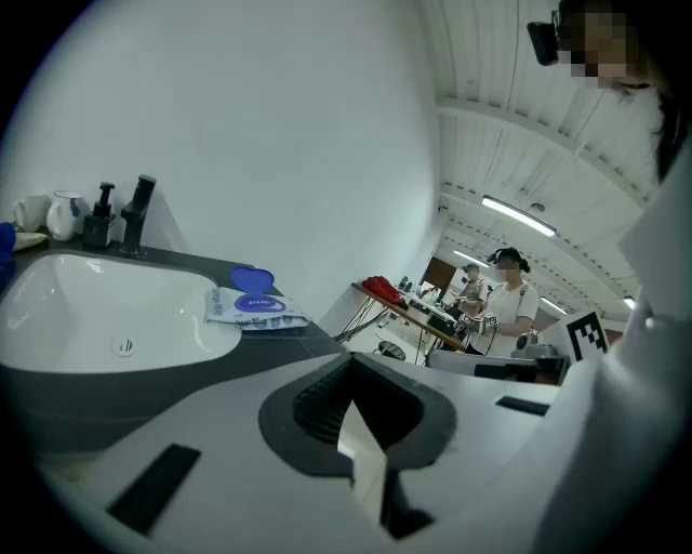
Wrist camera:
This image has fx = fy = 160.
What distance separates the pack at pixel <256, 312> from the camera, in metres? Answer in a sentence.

The depth of the pack at pixel <256, 312> is 0.286m.

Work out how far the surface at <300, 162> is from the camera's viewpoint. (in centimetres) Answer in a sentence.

Seen from the camera, the surface at <300, 162> lies at a depth of 53.3cm.

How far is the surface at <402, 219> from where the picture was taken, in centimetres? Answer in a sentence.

The distance from the camera to the surface at <402, 219> is 172.6cm.

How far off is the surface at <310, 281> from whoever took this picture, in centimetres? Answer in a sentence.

In camera coordinates, the surface at <310, 281> has a depth of 93.9cm.

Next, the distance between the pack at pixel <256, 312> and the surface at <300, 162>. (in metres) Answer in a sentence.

distance from the pack at pixel <256, 312> to the surface at <300, 162> is roughly 0.555m

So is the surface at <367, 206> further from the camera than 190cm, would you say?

no

